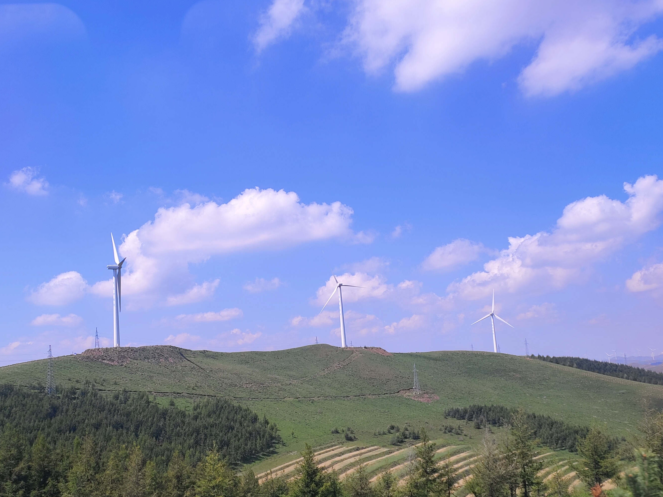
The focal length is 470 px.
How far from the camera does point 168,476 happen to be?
6501 centimetres

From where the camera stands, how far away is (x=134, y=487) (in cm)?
5392

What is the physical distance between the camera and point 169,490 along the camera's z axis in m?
61.8

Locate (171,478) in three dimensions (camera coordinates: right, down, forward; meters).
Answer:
(-23.42, 33.86, 64.13)

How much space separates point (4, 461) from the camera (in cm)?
6162

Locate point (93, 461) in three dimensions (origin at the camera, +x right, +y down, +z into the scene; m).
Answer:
(-35.70, 32.20, 64.39)

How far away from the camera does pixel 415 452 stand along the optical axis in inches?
2054

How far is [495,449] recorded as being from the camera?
47521 mm

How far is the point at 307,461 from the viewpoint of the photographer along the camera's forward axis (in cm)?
6358

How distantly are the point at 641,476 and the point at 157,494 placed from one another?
64.9 m

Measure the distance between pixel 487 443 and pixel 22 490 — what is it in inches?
2415

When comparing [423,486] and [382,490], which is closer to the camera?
[423,486]

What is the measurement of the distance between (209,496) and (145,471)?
30.9 ft

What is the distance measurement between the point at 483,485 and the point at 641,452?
4174 cm

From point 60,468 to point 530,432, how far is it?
65.9m

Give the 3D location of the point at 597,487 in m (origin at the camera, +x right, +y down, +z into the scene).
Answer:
(7.58, 7.08, 14.38)

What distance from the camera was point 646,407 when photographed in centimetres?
5953

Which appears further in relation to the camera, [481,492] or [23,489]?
[23,489]

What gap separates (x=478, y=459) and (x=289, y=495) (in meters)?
28.3

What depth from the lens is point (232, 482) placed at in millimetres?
61501

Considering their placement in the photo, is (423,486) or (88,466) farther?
(88,466)
